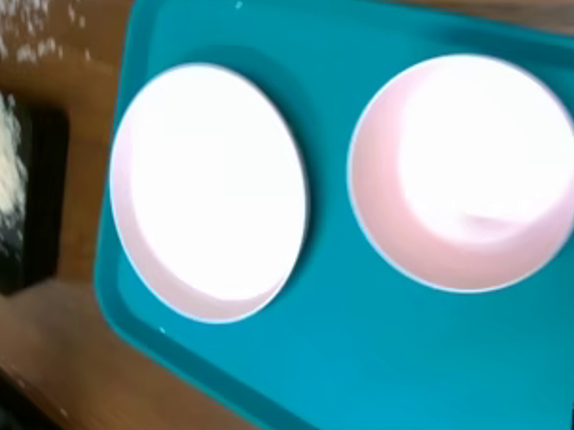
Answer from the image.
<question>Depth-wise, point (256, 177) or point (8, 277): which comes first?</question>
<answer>Point (256, 177).</answer>
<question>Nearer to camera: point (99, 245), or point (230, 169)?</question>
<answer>Point (230, 169).</answer>
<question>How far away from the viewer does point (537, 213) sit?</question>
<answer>Roughly 32.6 centimetres.</answer>
